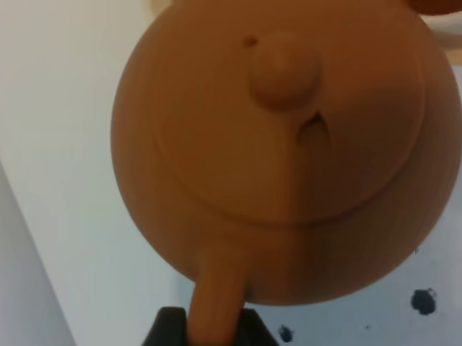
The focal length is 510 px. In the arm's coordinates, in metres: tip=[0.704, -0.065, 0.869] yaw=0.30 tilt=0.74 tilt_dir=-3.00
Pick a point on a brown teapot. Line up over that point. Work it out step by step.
Brown teapot: pixel (278, 150)
Going straight down, the gripper lands at: (387, 220)
Gap right in the picture ~ 0.016 m (as if seen from straight overhead; perspective puts the point's pixel left of the landing spot)
Gap up in the picture ~ 0.045 m
Picture right, in the arm's axes = (cos(yaw), sin(yaw)) = (cos(0.30), sin(0.30)) = (0.955, 0.296)
Picture up, in the arm's axes = (-sin(yaw), cos(yaw)) = (-0.296, 0.955)
Move = gap right * picture right + gap up * picture up = 0.016 * (0.955, 0.296) + 0.045 * (-0.296, 0.955) = (0.002, 0.048) m
New position = tip + move = (0.704, -0.065) + (0.002, 0.048) = (0.706, -0.017) m
Length of the move = sqrt(0.002**2 + 0.048**2) = 0.048 m
Already lined up (within 0.02 m)? 0.048 >= 0.02, so no
